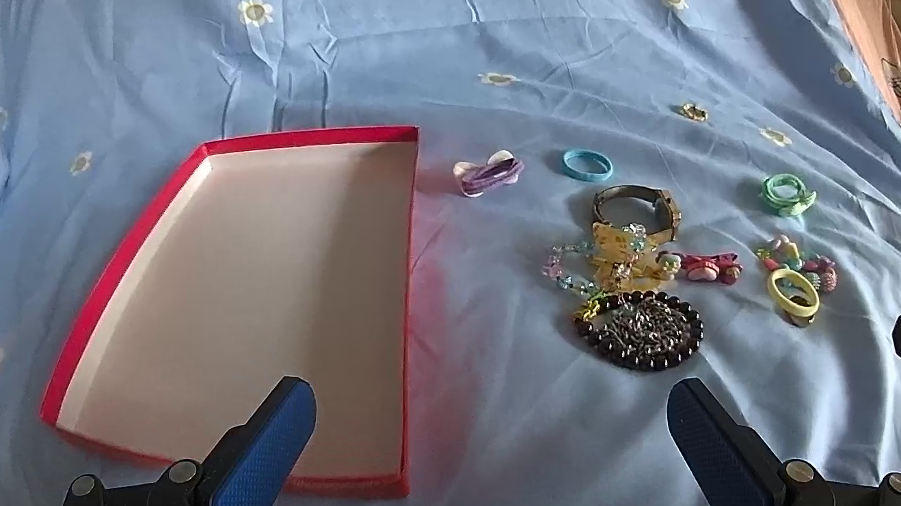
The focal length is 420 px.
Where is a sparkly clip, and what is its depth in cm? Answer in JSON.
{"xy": [502, 171], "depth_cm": 30.4}
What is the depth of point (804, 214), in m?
0.287
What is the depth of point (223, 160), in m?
0.320
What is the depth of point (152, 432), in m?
0.151
